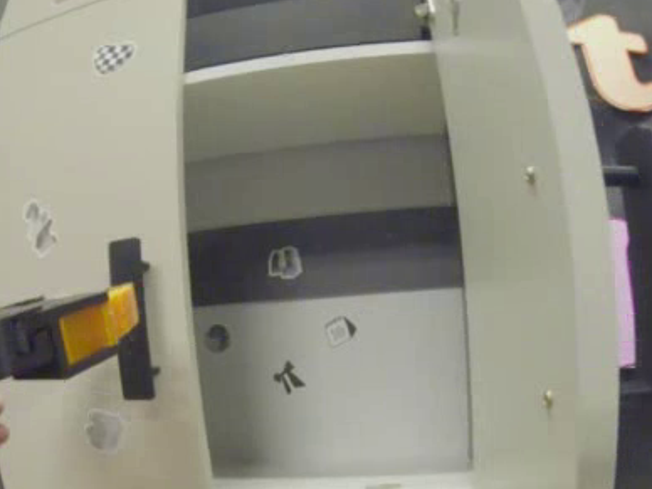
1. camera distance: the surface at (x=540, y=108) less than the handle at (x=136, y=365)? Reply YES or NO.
YES
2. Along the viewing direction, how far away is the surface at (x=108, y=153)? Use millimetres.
470 millimetres
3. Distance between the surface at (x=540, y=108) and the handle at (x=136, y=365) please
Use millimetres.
361 millimetres
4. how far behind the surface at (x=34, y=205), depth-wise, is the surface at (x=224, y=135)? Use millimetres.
154 millimetres
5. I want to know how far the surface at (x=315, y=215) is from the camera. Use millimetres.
687 millimetres
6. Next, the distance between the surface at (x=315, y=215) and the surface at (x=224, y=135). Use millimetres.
163 millimetres
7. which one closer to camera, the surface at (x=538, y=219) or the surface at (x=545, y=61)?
The surface at (x=545, y=61)
